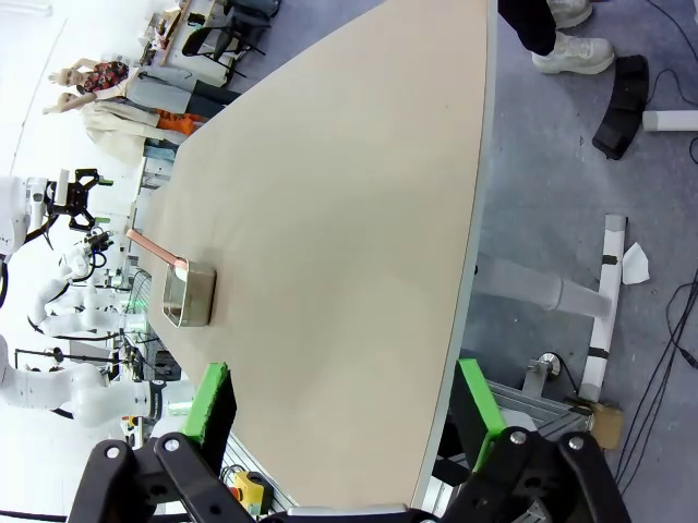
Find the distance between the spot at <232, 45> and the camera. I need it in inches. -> ~137.4 in
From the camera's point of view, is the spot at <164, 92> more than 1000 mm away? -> yes
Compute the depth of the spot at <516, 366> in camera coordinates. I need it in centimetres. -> ~110.3 cm
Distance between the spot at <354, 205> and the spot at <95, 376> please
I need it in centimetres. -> ~98.2 cm
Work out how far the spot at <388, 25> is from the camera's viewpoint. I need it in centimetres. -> ~39.4 cm
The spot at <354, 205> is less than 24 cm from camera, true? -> no
